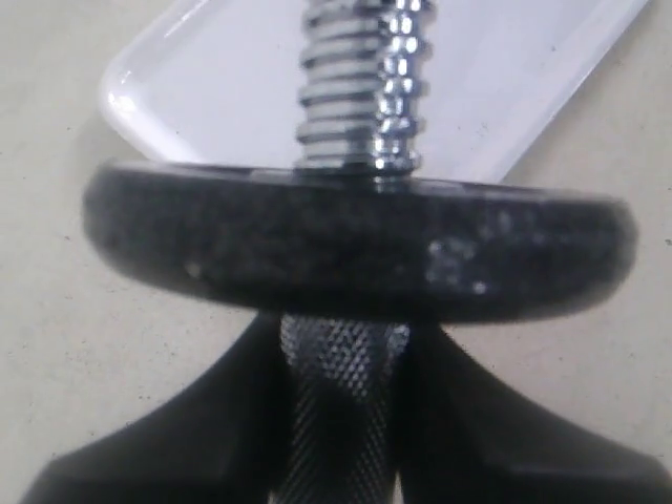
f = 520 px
Query: What's the z-distance of the dumbbell bar at 343,399 from the camera?
Result: 9.1 cm
Query: What's the z-distance of point 90,365 from the camera?
Result: 24.4 cm
Query: What's the z-distance of point 458,132 from the camera?
Result: 26.2 cm
Query: What's the z-distance of the tray at 211,63 from the camera?
Result: 30.7 cm
Query: What's the z-distance of point 583,344 from the camera?
Result: 21.7 cm
Query: What's the z-distance of point 601,406 from the camera?
Result: 20.6 cm
Query: Is point 284,42 nearer the camera than point 46,369 is? Reply YES or NO.
Result: NO
